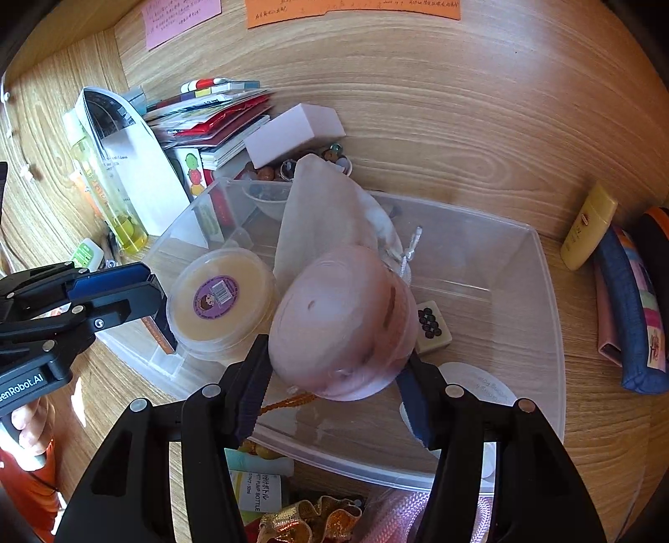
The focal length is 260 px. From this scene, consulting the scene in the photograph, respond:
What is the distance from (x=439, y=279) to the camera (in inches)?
8.06

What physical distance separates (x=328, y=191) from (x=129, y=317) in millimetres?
133

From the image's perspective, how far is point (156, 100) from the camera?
25.5cm

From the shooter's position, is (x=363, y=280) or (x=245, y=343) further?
(x=245, y=343)

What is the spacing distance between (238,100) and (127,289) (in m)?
0.186

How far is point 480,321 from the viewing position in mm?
177

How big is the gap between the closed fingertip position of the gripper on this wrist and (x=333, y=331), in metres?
0.046

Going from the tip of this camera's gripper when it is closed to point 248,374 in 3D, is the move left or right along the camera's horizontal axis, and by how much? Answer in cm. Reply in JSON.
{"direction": "left", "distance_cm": 3.1}

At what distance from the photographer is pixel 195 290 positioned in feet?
0.444

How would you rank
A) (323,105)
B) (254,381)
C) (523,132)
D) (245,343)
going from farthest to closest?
(323,105), (523,132), (245,343), (254,381)

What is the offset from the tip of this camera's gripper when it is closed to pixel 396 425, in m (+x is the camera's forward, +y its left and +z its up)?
(0.011, -0.041, -0.058)

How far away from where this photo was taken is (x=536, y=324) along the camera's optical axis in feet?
0.387

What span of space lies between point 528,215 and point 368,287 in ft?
0.874

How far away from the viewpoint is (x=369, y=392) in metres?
0.091

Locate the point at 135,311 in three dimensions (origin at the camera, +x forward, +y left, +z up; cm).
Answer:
(10.6, 10.2, -1.8)

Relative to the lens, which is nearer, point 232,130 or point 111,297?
point 111,297

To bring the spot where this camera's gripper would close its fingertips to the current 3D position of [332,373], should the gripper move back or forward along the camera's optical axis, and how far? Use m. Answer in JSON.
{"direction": "back", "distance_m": 0.045}

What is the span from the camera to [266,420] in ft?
0.489

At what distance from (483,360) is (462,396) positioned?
0.372 feet

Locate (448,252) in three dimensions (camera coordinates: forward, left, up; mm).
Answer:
(180, -89, 19)

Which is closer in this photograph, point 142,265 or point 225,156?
point 142,265

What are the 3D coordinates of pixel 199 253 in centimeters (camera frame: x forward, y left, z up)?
(19.4, 10.9, 2.0)

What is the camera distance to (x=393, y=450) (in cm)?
13.0

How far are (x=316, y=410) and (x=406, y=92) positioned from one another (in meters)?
0.276

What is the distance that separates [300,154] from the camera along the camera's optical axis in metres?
0.217

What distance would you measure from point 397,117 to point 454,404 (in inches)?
9.72

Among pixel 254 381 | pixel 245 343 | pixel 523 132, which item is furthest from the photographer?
pixel 523 132
